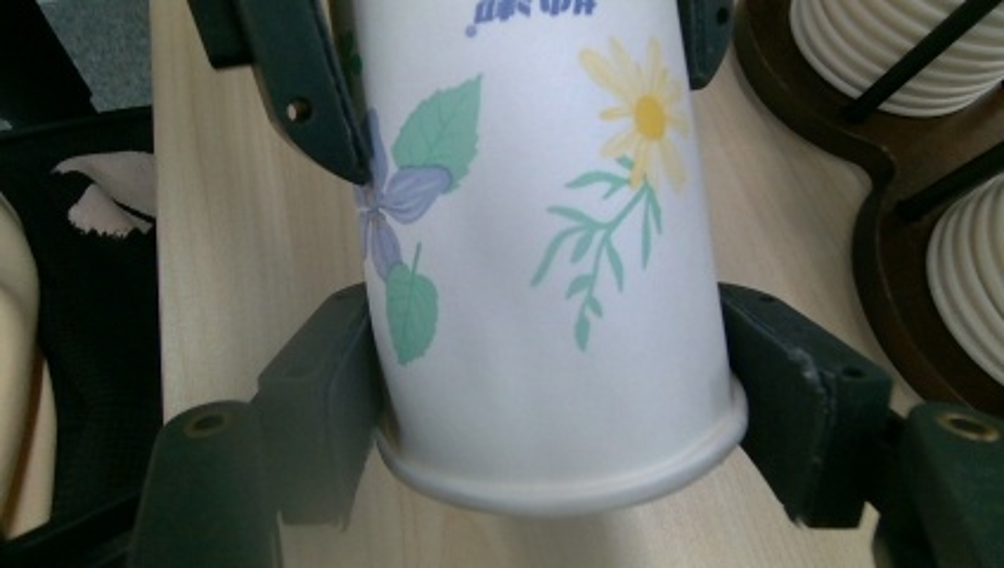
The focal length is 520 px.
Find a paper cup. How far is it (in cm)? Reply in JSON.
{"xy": [567, 396], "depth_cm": 5.7}
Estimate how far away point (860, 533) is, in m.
0.134
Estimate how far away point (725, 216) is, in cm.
17.0
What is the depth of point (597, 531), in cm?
13.5
